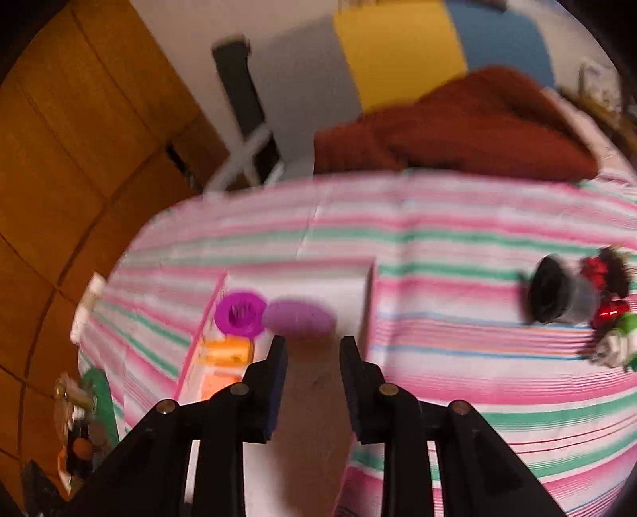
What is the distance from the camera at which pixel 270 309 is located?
24.2 cm

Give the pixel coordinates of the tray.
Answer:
(365, 304)

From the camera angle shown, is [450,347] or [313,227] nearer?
[450,347]

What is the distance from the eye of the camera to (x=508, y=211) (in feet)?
0.712

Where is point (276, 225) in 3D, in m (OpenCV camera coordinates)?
(-0.055, -0.078, 0.359)

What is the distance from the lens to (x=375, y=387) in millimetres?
79

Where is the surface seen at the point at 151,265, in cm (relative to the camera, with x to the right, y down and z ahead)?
(-39.1, -2.9, 49.7)

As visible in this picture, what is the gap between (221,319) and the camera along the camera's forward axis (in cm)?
23.3

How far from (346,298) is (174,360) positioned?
0.252 metres

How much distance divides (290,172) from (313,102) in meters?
0.303

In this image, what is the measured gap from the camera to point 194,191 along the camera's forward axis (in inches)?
43.15

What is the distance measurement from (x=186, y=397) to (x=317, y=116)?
35.23 inches

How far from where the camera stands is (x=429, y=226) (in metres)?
0.250

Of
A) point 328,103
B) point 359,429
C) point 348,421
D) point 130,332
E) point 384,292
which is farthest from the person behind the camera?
point 328,103

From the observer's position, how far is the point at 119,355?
356 millimetres

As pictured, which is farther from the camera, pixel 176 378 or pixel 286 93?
pixel 286 93

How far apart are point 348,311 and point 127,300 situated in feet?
1.762

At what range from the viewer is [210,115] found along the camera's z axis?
1085 mm
